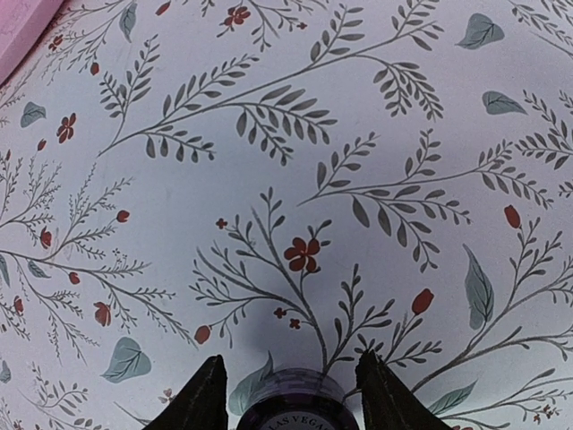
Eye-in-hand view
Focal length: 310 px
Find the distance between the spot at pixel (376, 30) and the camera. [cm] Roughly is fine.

11 cm.

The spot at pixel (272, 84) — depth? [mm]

117 mm.

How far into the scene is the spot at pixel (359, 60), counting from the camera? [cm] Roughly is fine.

11 cm.

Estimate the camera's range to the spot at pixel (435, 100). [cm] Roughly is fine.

11 cm.

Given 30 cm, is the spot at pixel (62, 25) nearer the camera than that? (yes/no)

Yes.

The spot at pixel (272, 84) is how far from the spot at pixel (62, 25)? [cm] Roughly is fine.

18 cm.

